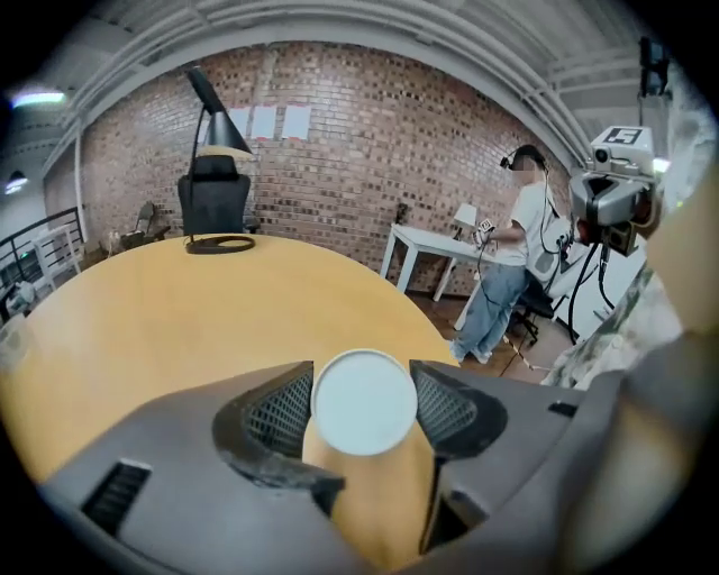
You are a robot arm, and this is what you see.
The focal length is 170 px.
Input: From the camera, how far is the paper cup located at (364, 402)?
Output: 78 millimetres.
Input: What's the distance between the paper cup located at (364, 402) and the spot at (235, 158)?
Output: 1857 millimetres.
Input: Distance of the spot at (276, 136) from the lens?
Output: 1039 millimetres.
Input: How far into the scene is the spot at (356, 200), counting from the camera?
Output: 1393 millimetres.
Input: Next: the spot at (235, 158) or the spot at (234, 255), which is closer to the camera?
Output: The spot at (234, 255).
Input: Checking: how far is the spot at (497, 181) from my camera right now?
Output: 1369 millimetres.
